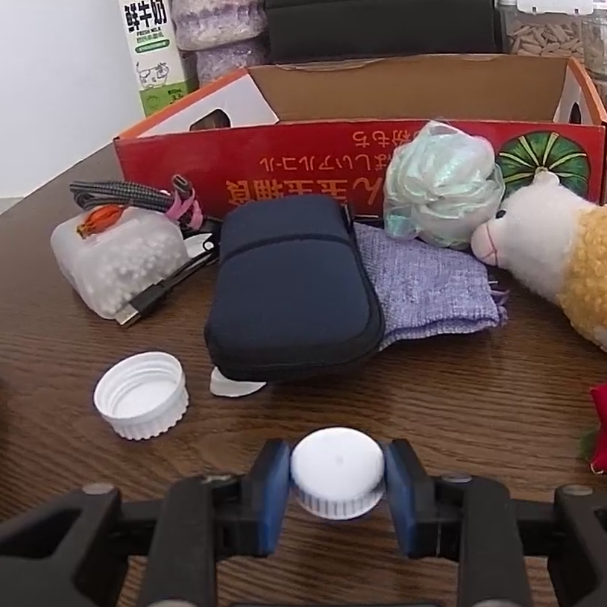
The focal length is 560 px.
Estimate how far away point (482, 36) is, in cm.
49.2
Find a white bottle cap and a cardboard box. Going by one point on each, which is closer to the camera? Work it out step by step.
White bottle cap: pixel (337, 467), depth: about 12.5 cm
Cardboard box: pixel (230, 114), depth: about 48.6 cm
Depths: 12.5 < 48.6
Answer: white bottle cap
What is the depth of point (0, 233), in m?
0.460
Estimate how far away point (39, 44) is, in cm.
79.7
